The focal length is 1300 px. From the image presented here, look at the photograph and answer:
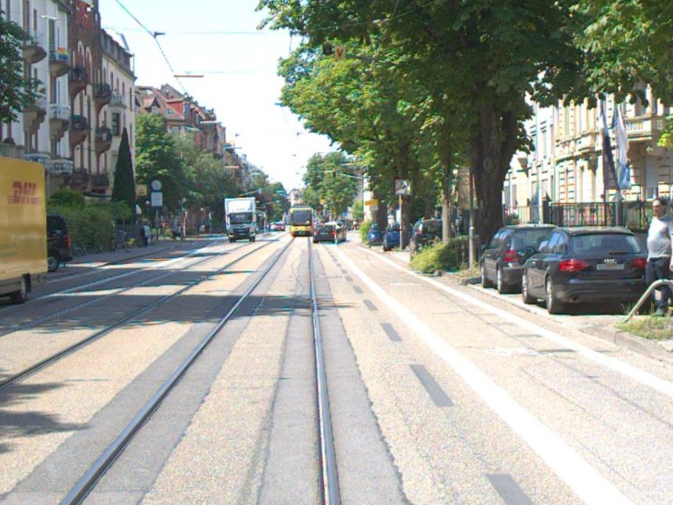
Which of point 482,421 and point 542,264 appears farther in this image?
point 542,264

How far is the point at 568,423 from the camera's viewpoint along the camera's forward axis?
984 centimetres

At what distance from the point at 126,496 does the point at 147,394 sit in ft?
14.0

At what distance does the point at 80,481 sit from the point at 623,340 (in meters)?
10.5

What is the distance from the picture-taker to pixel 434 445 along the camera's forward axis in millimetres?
8863

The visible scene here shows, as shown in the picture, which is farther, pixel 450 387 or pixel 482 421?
pixel 450 387

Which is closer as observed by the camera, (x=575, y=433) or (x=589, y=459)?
(x=589, y=459)

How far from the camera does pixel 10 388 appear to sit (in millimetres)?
12372

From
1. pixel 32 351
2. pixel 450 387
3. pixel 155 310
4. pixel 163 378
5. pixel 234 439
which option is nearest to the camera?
pixel 234 439

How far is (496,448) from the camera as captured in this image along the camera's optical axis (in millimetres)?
8734

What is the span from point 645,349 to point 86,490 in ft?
32.0

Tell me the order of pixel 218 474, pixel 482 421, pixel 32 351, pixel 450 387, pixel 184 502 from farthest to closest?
pixel 32 351
pixel 450 387
pixel 482 421
pixel 218 474
pixel 184 502

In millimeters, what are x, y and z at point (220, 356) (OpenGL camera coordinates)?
(-1334, -1133, -15048)

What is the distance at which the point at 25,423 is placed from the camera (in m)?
10.1

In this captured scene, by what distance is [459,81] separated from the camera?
118ft

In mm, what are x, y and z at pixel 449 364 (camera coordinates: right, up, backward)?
(1185, -1117, -13741)

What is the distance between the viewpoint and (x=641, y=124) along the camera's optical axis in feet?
189

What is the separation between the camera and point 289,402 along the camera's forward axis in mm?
11121

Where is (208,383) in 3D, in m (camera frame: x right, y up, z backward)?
(-1.21, -1.17, -12.32)

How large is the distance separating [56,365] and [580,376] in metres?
5.57

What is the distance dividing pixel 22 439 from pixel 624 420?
4480 mm

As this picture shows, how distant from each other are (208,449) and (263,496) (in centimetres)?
158

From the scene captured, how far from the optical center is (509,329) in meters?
18.8
